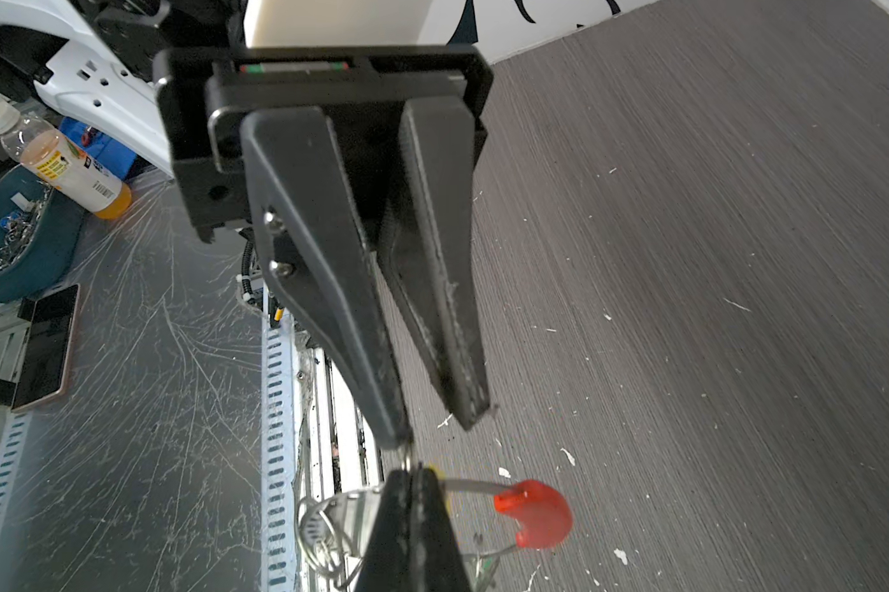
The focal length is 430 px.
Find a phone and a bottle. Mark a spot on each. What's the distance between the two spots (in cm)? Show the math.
Phone: pixel (50, 335), depth ≈ 60.9 cm
Bottle: pixel (46, 152), depth ≈ 60.0 cm
Gap in the image plane ≈ 24.2 cm
Depth gap = 60.9 − 60.0 = 0.9 cm
Straight-line distance = √(gap in the image plane² + depth gap²) = √(24.2² + 0.9²) = 24.2 cm
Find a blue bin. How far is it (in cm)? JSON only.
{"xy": [46, 258], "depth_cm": 63.6}
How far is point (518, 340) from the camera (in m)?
0.450
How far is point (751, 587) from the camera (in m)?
0.319
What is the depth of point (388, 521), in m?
0.077
